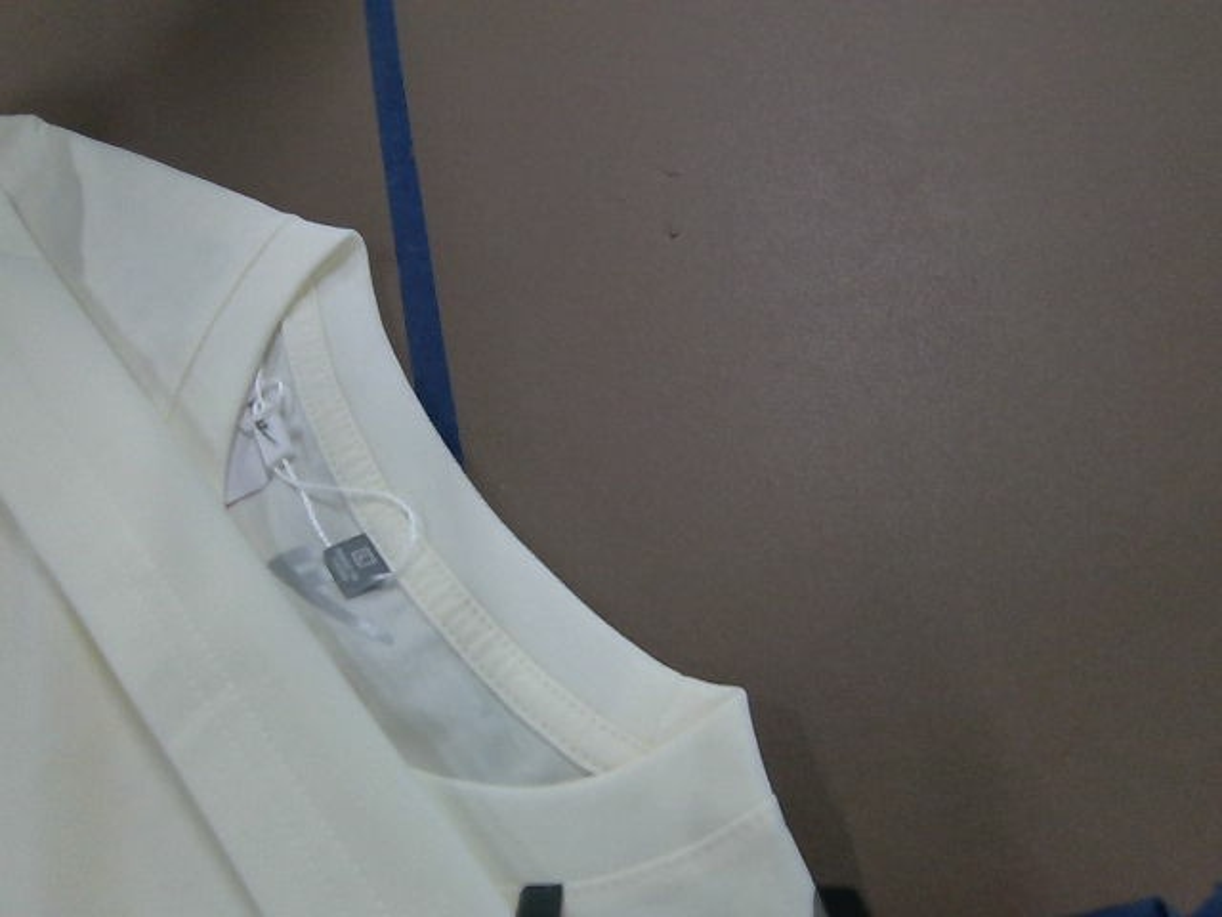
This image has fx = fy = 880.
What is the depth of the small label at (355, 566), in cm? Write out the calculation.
Real span ≈ 1.3 cm
Endpoints: (333, 579), (379, 553)
Span in the image = √((379 − 333)² + (579 − 553)²) = 53 px
Distance = focal length × real span ÷ span in the image = 880 × 1.3 ÷ 53 = 21.6 cm
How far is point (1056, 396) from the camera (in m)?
0.22
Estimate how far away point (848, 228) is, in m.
0.24
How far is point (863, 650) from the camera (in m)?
0.20
